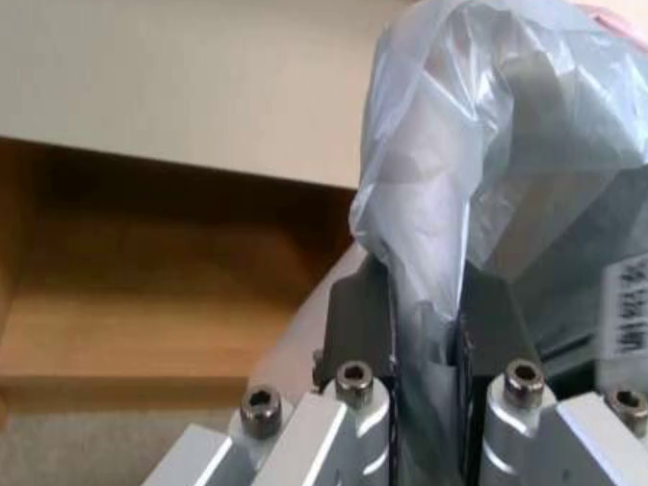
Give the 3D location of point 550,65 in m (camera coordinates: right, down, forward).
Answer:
(0.060, -0.035, 0.119)

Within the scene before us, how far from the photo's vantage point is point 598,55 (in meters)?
0.12

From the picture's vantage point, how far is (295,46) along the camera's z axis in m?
0.33

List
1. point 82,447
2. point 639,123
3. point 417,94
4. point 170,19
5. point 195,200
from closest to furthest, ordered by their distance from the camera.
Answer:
point 417,94
point 639,123
point 170,19
point 82,447
point 195,200

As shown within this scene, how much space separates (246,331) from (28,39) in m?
0.32

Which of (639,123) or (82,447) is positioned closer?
(639,123)

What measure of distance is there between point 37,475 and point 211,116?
342 mm

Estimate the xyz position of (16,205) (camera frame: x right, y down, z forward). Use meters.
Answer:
(-0.312, -0.028, 0.510)

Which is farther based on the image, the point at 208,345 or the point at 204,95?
the point at 208,345

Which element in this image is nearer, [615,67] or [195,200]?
[615,67]

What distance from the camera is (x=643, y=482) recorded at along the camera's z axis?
0.06 metres

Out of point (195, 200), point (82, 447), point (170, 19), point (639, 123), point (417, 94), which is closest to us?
point (417, 94)

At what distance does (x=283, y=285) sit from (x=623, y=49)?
1.710 feet

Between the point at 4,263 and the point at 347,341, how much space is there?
489mm

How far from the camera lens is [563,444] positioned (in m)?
0.07

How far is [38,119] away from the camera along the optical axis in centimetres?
33.3

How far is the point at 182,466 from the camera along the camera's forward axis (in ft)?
0.26

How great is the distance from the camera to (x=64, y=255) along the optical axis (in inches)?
22.12

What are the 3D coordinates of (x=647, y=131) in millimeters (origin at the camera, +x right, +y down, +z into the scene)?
(98, -25, 133)

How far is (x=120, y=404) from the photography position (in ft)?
1.71

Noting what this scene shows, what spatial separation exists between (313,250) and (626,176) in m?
0.55

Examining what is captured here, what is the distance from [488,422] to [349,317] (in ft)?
0.12

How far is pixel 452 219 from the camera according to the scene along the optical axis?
0.10 m
